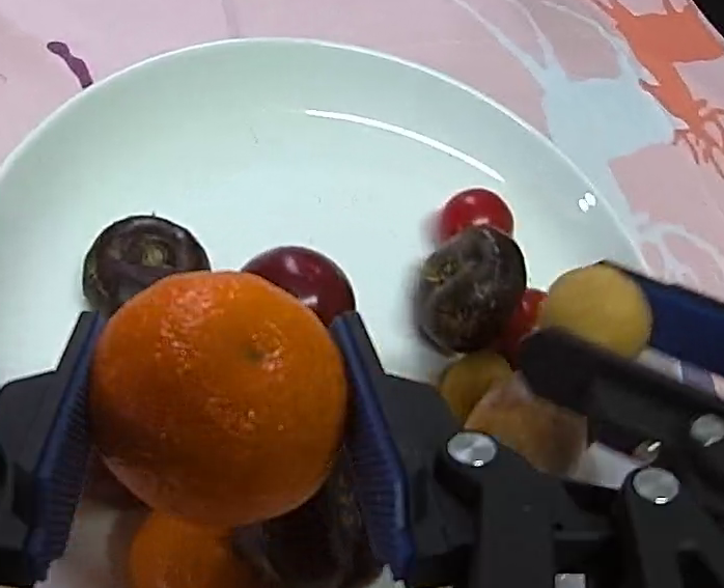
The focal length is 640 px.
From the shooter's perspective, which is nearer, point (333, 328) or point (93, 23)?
point (333, 328)

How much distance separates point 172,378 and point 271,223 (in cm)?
15.0

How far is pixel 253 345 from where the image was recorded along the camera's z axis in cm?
9.6

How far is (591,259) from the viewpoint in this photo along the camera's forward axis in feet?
0.86

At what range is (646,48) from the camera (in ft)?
1.29

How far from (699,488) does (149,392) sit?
0.10 meters

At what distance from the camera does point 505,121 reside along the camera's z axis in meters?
0.27

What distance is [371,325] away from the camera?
230 millimetres

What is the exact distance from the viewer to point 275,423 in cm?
9.4

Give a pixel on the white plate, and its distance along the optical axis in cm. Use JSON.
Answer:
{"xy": [280, 98], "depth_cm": 24.9}

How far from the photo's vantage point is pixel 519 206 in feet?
0.89

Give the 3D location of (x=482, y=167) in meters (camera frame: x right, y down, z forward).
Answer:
(0.054, -0.053, 0.274)

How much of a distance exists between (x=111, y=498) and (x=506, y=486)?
0.13m

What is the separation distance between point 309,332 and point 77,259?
0.13 m

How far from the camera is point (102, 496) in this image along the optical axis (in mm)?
167

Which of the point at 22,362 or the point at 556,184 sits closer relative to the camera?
the point at 22,362

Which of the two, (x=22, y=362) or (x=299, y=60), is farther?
(x=299, y=60)

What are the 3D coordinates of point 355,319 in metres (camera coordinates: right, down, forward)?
(-0.001, 0.005, 0.119)
